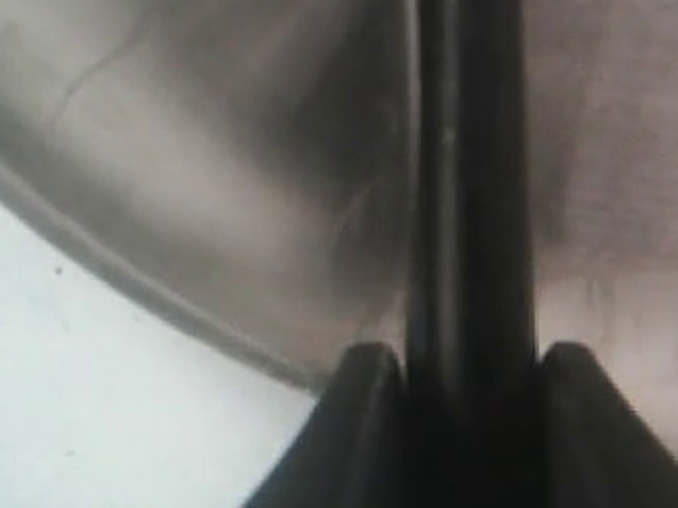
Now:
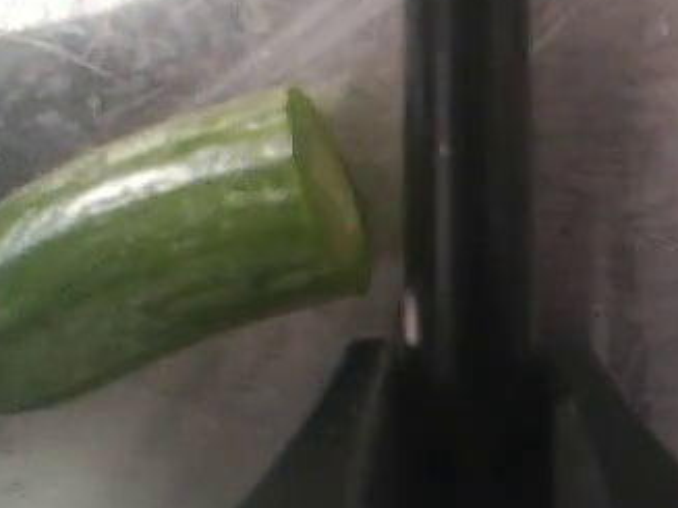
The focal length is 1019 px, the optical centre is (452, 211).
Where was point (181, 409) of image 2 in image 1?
out of view
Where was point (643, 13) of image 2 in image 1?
out of view
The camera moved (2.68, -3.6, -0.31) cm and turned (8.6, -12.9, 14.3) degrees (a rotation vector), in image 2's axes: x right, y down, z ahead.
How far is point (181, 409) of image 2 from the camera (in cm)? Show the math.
Match in image 1: out of view, so can't triangulate
Estimated depth ~ 14.3 cm
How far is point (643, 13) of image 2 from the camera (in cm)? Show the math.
Match in image 1: out of view, so can't triangulate
Estimated depth ~ 13.0 cm
